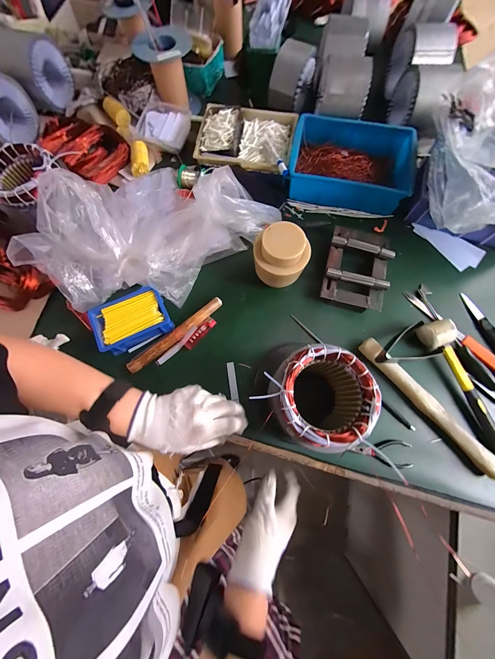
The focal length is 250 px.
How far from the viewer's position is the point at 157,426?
0.994 feet

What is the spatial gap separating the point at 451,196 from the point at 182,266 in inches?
21.80

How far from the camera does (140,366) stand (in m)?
0.520

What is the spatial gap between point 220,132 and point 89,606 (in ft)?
2.765

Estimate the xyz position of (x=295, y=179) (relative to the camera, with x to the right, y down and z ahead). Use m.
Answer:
(0.117, -0.370, 0.617)

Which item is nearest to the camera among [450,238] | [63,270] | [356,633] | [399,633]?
[63,270]

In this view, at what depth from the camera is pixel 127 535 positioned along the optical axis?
199mm

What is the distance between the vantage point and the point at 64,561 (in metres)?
0.160

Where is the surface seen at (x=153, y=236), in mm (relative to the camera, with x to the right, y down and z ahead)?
(-201, -200, 540)

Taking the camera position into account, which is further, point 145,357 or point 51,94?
point 51,94

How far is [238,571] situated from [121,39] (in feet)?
4.624

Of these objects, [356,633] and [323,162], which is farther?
[356,633]

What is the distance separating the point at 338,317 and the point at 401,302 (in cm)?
16.0

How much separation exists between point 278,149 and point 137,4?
61.5cm

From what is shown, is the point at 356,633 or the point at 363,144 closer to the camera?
the point at 363,144

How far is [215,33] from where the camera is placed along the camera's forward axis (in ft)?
2.689

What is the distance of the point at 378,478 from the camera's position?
480 mm

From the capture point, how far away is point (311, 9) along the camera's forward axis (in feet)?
3.097

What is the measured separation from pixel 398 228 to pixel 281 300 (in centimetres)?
39.0

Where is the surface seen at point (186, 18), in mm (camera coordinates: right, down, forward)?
(-197, -1005, 811)

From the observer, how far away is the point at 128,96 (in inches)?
29.77

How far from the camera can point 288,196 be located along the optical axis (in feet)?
2.245

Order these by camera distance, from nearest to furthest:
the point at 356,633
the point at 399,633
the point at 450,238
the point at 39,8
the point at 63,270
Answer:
the point at 63,270 → the point at 450,238 → the point at 399,633 → the point at 39,8 → the point at 356,633
